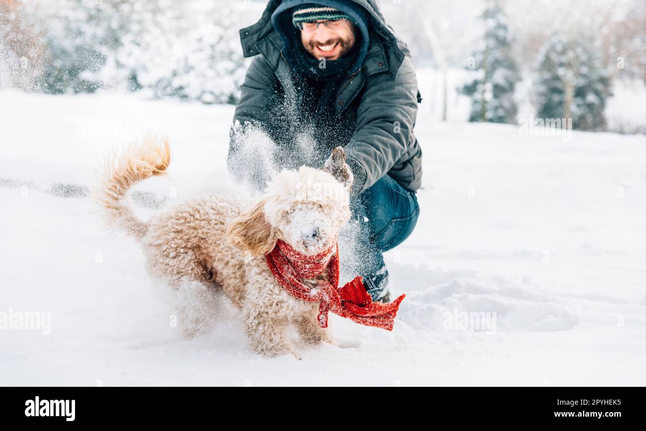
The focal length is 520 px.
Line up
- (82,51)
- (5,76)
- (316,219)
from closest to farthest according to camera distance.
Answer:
1. (316,219)
2. (5,76)
3. (82,51)

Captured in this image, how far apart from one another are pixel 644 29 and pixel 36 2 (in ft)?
60.5

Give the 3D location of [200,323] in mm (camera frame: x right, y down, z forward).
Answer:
(-611, 542, 2617)

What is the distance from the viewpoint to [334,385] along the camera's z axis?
2.01 meters

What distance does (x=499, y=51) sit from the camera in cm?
1908

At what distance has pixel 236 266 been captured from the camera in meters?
2.50

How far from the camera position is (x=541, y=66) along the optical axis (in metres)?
19.2

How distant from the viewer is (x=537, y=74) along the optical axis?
19781 millimetres

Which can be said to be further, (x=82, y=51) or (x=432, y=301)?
(x=82, y=51)

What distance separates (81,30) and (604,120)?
1636 centimetres

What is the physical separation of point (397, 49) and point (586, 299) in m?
2.07

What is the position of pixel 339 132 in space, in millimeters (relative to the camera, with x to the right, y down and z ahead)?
(102, -506, 3209)

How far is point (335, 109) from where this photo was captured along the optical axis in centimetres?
315

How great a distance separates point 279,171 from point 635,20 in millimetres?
19218

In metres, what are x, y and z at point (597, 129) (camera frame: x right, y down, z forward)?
(9.35, -2.92, 17.88)

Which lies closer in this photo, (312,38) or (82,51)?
(312,38)

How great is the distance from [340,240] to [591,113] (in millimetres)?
17830

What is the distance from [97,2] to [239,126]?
38.3 ft

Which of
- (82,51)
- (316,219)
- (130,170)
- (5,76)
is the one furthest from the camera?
(82,51)

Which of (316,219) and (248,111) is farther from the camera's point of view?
(248,111)

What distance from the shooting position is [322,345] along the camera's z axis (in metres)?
2.60

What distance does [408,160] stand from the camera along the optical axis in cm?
329

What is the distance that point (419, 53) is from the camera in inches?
963
